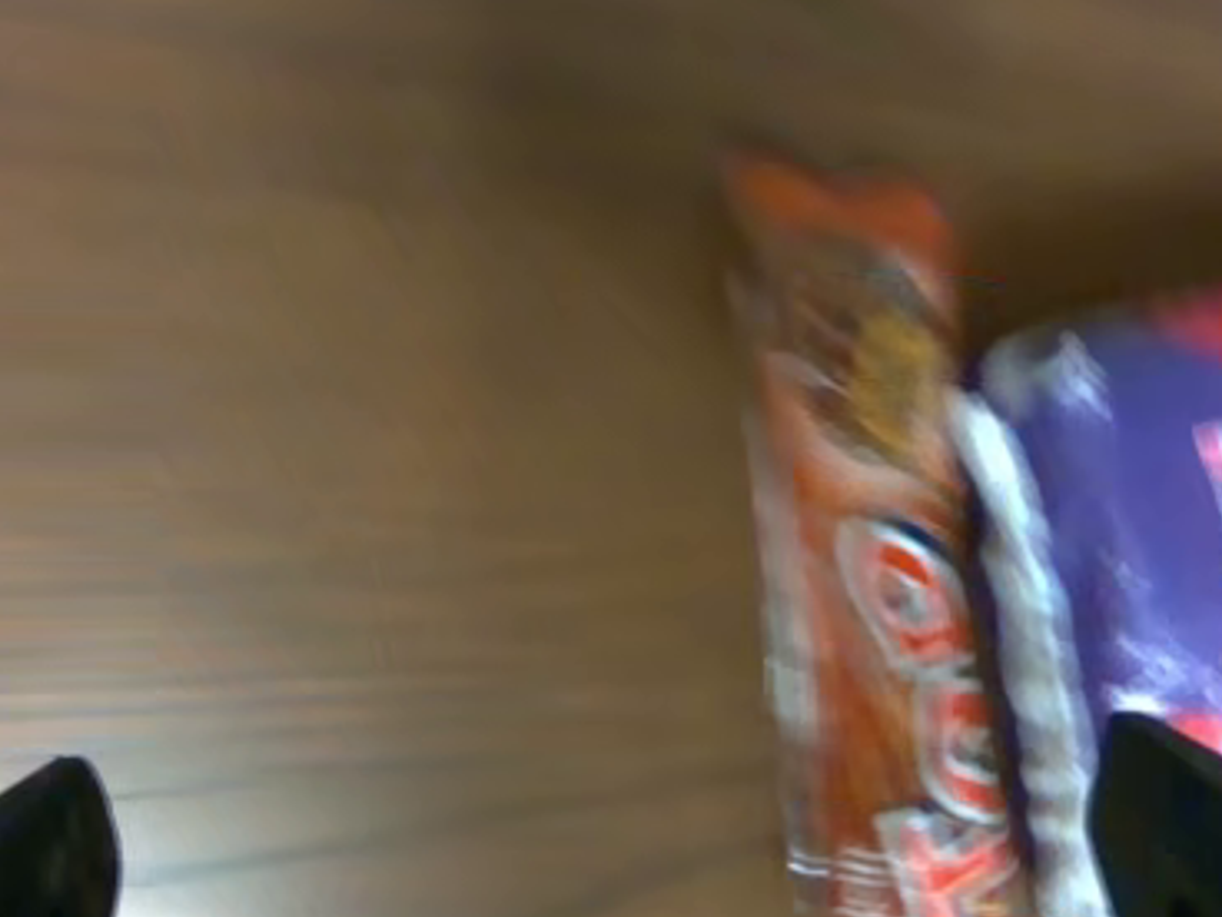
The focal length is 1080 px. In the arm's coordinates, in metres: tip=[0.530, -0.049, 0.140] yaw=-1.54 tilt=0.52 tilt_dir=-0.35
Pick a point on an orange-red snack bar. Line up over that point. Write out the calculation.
Orange-red snack bar: pixel (874, 563)
Where the gripper would land: (441, 631)
Offset right in the picture ≈ 0.088 m
Offset up in the picture ≈ 0.015 m
Picture right, in the arm's axes = (cos(yaw), sin(yaw)) = (cos(-1.54), sin(-1.54)) = (0.031, -1.000)
Picture up, in the arm's axes = (-sin(yaw), cos(yaw)) = (1.000, 0.031)
Move = offset right × picture right + offset up × picture up = 0.088 × (0.031, -1.000) + 0.015 × (1.000, 0.031) = (0.018, -0.088) m
New position = tip + move = (0.530, -0.049) + (0.018, -0.088) = (0.548, -0.137) m
Length of the move = √(0.018² + (-0.088)²) = 0.090 m
Lined up to begin with (within 0.02 m)? 0.090 ≥ 0.02, so no
